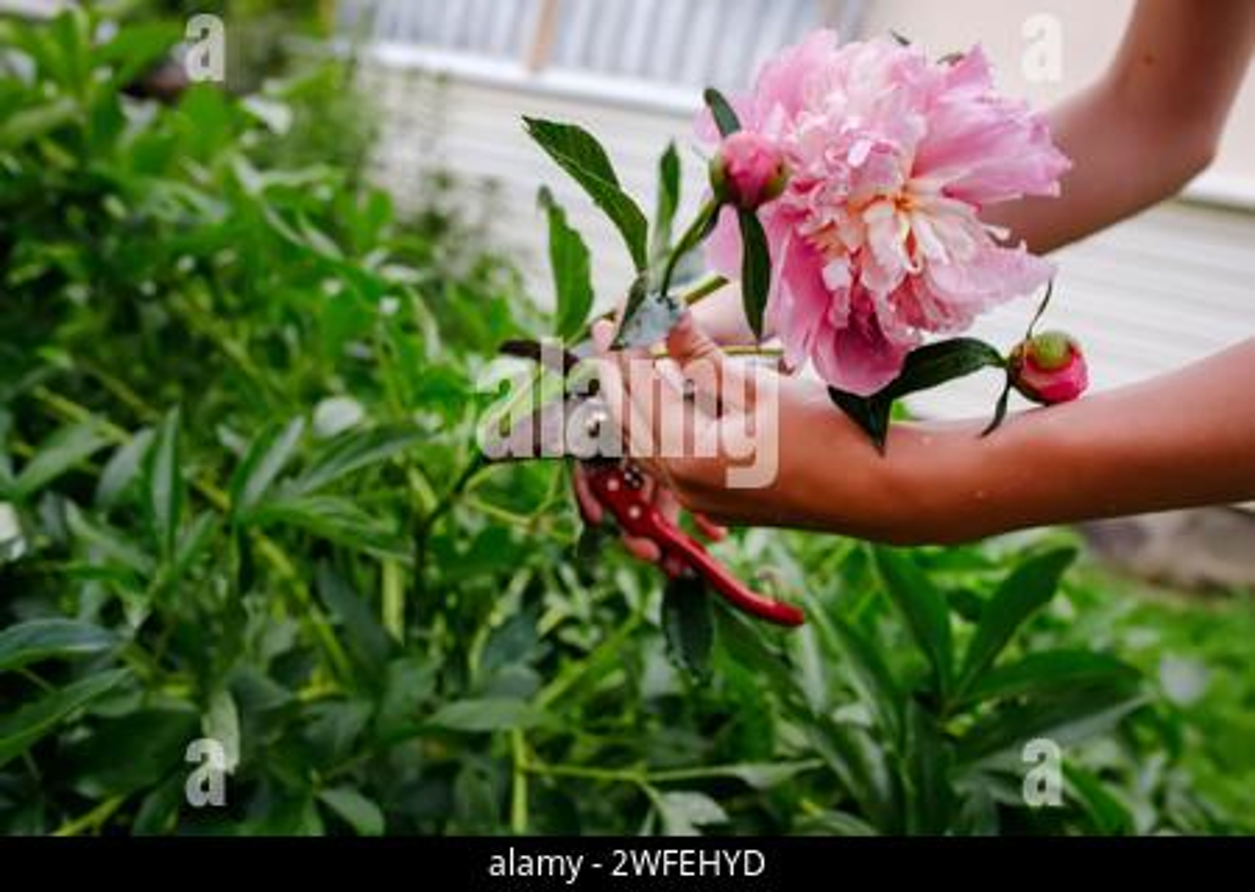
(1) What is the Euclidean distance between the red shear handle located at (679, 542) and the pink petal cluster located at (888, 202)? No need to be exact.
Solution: 235 millimetres
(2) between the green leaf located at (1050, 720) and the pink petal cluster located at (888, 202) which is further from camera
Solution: The green leaf, by depth.
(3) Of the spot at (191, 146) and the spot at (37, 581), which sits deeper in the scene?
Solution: Farther: the spot at (191, 146)
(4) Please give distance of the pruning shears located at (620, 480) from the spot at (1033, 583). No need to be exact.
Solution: The distance is about 247 millimetres.
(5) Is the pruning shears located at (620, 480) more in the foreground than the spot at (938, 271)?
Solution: No
